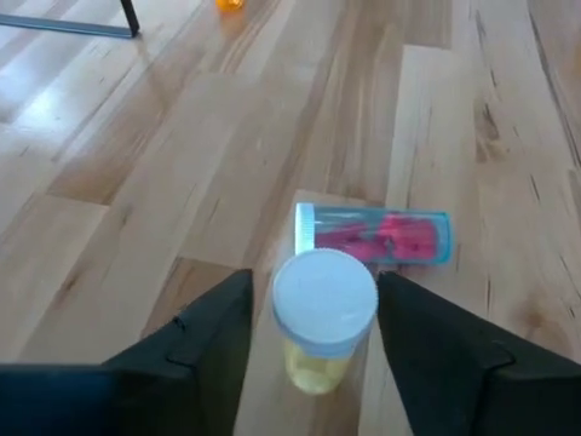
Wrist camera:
- Depth reading at the surface at (x=414, y=292)? In inches, please.
= 3.6
- In this picture, how far from the camera is the surface at (x=0, y=57)? In inches, please.
= 10.9
- how far is it the pink bottle near (x=380, y=234) to the yellow medicine bottle near (x=320, y=321)
In inches, please.
= 3.0
- Judging from the image, how far is the surface at (x=569, y=62) from the surface at (x=416, y=316)? In inches, please.
= 10.6
- The pink bottle near (x=380, y=234) is how far from the camera? In inches, please.
= 6.3
- If I'm looking through this camera, how far away is the yellow medicine bottle near (x=320, y=321)? In inches, please.
= 3.7
- The surface at (x=569, y=62) vs the surface at (x=197, y=188): is the first one nearer the camera? Yes or no?
= no
- Find the distance between the surface at (x=91, y=67) and the camera. In inches, please.
= 10.6
